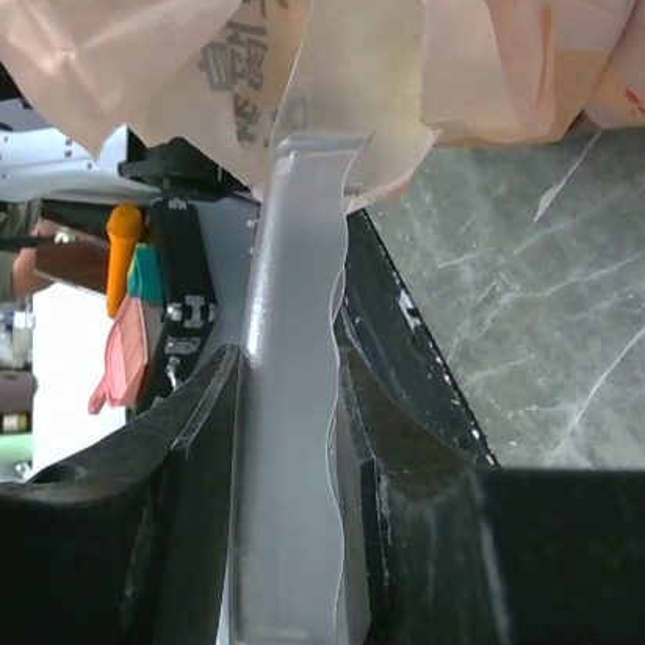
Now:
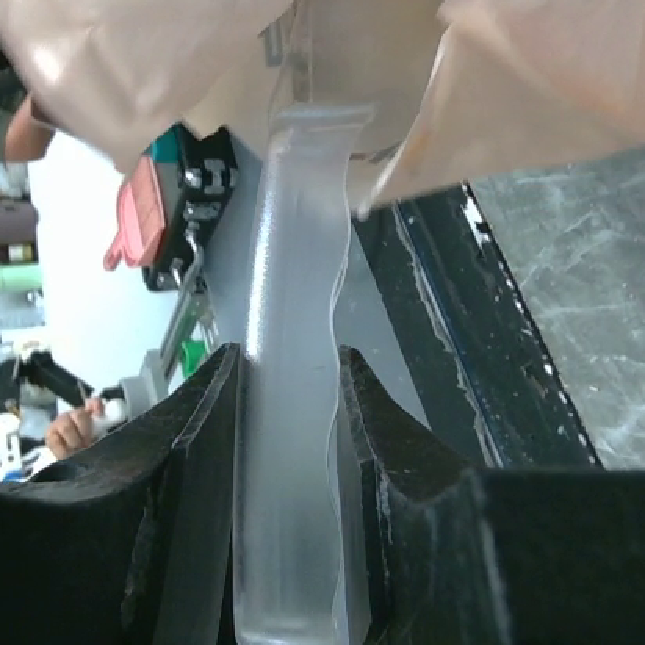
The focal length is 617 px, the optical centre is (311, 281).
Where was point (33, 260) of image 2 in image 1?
[27, 430]
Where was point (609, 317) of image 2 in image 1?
[518, 371]
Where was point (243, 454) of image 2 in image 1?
moved
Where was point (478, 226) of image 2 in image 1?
[410, 312]
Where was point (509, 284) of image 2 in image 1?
[438, 360]
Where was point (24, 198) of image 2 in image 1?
[25, 367]
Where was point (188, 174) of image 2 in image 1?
[170, 308]
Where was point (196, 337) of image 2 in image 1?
hidden
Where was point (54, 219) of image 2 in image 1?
[51, 386]
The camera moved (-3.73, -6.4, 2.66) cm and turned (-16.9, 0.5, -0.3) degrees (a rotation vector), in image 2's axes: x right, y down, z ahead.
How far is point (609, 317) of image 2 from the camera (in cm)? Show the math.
Match in image 1: (518, 371)
Lens distortion: small
With the camera's turn undone = (518, 371) rotated by (16.9, -0.5, 0.3) degrees = (512, 189)
Shift in y = 189 - 317 = -128 px
Pixels from centre = 189 - 281 = -92 px
Depth = (focal length * move down - pixels from centre * move ahead) / shift = (617 * (-6.4) - (-92) * 2.66) / (-128) = (-3948.8 - (-244.72)) / (-128) = -3704.08 / (-128) = 28.9 cm
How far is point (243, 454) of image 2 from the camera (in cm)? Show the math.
Match in image 1: it moved, so can't triangulate
Depth by eye: about 13.2 cm
